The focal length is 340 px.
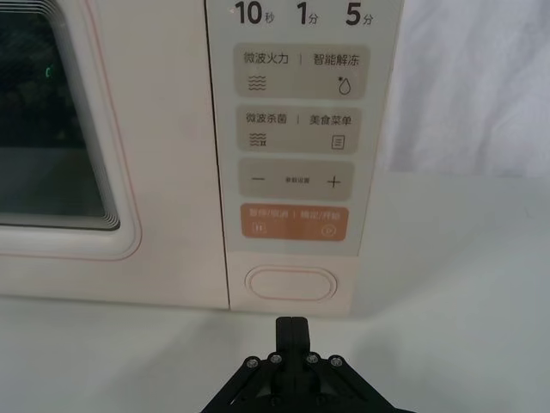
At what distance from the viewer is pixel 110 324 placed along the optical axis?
235 mm

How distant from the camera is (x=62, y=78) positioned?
16.3 centimetres

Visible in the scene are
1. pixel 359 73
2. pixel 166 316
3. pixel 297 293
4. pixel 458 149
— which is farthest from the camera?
pixel 458 149

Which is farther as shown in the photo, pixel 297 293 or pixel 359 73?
pixel 297 293

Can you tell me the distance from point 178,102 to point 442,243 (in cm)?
27.5

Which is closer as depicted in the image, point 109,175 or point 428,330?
point 109,175

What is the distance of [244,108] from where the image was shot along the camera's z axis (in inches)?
6.23

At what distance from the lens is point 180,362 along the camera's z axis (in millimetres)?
213

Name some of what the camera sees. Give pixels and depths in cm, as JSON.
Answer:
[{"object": "button", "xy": [290, 283], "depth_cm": 21.4}]

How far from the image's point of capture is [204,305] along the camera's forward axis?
0.764 ft

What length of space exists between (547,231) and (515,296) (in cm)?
12.7

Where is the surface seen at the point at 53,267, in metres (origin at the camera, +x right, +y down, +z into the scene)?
(-0.148, 0.039, 0.225)

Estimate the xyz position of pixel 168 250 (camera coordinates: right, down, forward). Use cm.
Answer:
(-6.5, 2.6, 20.9)

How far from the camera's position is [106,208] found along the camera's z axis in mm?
202

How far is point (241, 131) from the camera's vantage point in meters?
0.164

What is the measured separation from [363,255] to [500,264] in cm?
12.1

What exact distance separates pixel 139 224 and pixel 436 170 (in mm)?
488

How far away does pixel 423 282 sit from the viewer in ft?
0.910
